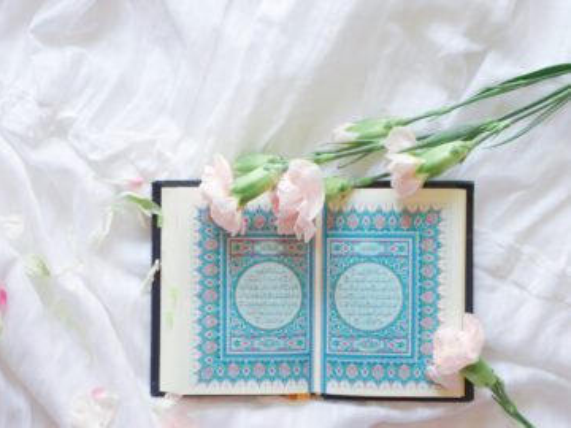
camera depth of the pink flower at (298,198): 755 mm
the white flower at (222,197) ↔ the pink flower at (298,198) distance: 47 mm
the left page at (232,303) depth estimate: 800 mm
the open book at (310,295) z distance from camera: 801 mm
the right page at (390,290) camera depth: 798 mm
